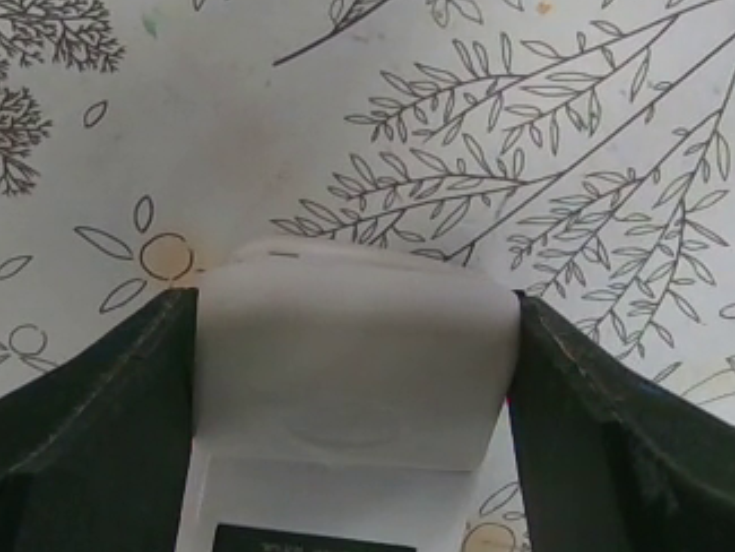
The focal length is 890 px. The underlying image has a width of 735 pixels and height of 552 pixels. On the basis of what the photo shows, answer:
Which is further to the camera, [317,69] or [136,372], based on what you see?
[317,69]

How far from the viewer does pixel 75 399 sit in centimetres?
9.7

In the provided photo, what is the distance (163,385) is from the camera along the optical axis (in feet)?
0.394

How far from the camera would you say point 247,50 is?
14.6 cm

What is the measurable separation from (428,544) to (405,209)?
60 millimetres

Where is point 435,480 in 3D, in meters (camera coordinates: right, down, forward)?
(0.012, 0.035, 0.154)

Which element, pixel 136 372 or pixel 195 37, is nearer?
pixel 136 372

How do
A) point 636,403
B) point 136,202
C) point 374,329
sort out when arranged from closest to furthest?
point 636,403
point 374,329
point 136,202

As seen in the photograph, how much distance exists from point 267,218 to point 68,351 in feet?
0.151

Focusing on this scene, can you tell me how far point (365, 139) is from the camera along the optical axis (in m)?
0.153

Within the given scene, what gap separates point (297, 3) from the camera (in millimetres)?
143

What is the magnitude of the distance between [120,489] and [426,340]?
52 millimetres

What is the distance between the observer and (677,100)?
0.153m

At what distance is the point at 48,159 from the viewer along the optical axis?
0.497 feet

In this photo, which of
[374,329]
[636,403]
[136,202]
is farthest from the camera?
[136,202]

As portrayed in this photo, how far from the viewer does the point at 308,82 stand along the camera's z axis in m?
0.149

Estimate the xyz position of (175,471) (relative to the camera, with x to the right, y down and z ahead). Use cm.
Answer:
(-2.8, 2.8, 13.0)

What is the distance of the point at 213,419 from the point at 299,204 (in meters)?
0.040

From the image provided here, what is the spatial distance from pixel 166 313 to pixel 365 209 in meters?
0.044

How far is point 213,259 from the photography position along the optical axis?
161 millimetres

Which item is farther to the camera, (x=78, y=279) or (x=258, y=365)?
(x=78, y=279)

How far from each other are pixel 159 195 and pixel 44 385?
60 mm

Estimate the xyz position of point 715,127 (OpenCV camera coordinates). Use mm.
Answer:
(62, -26, 156)
